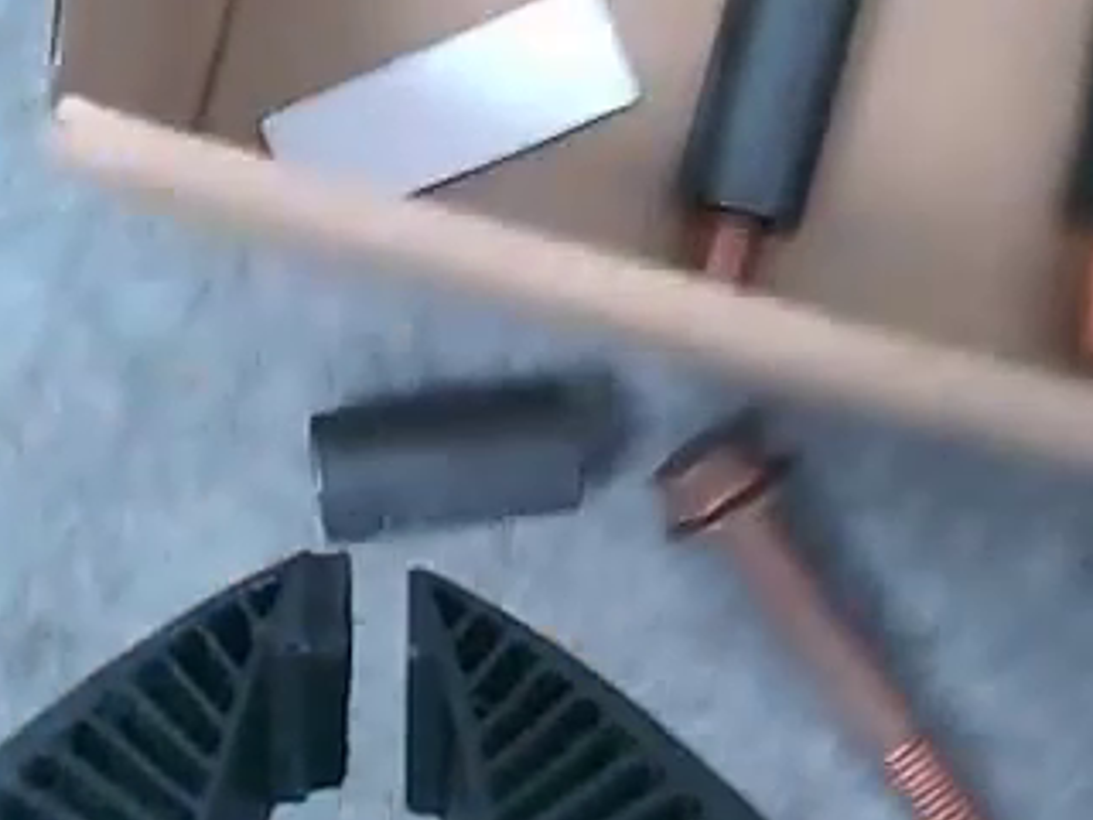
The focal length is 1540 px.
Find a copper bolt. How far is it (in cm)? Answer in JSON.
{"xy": [715, 486], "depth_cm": 20.1}
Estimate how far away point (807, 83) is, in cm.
20.1
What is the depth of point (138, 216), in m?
0.215
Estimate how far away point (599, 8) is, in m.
0.214
